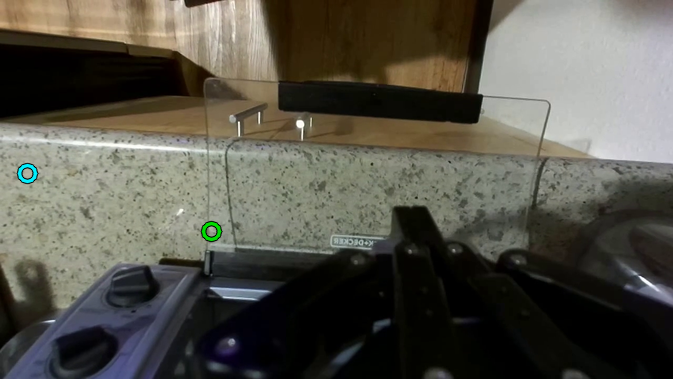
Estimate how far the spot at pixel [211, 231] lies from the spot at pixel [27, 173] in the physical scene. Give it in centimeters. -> 17.8 centimetres
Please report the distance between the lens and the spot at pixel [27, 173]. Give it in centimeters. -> 36.3 centimetres
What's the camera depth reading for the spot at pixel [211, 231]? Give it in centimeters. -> 37.6 centimetres
